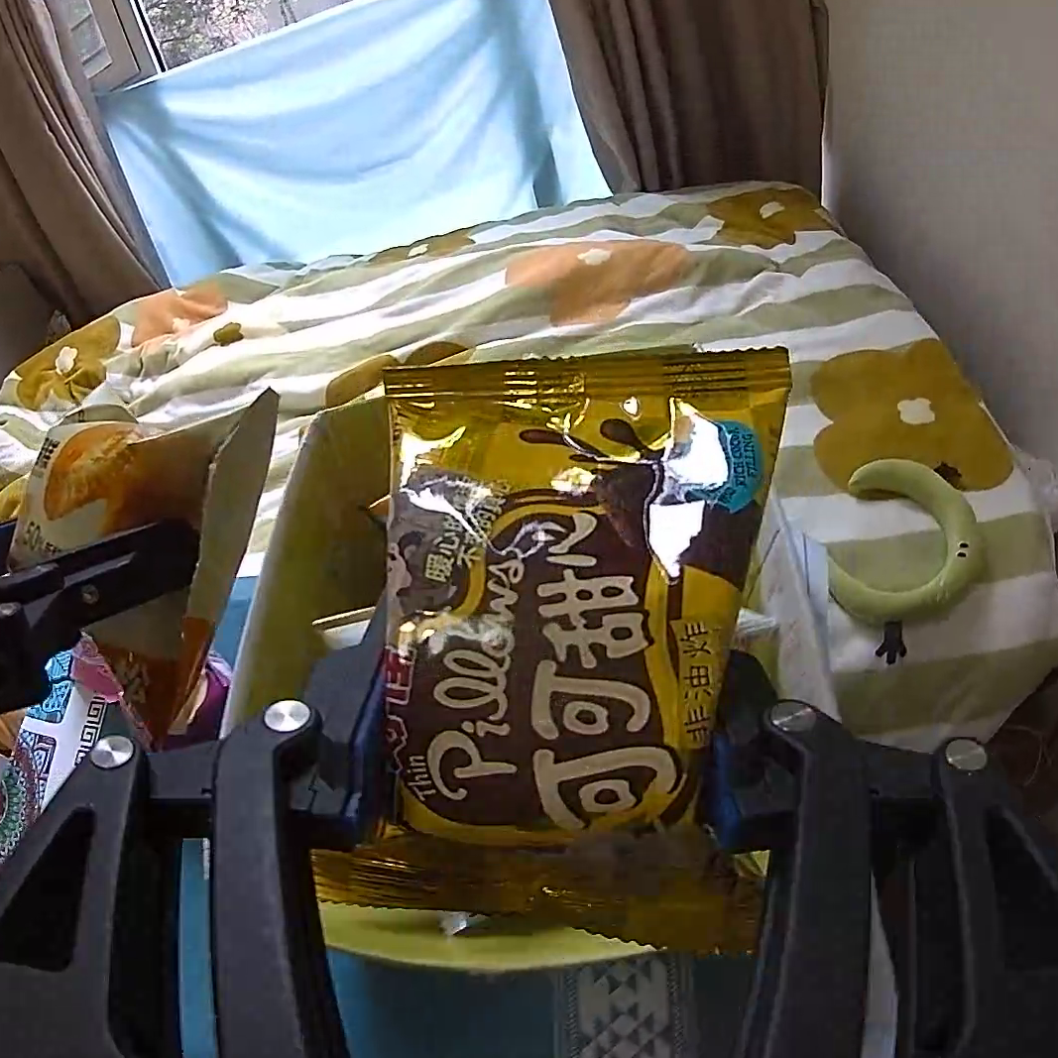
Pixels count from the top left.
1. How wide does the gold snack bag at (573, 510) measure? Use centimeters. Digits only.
5
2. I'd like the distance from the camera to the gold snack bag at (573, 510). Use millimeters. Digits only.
87
